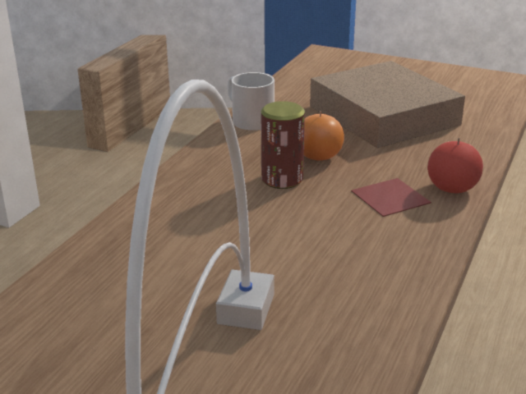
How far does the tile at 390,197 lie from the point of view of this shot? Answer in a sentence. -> The distance between the lens and the tile at 390,197 is 118 cm.
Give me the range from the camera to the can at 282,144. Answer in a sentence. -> The can at 282,144 sits 117 cm from the camera.
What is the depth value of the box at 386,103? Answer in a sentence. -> From the lens, the box at 386,103 is about 136 cm away.
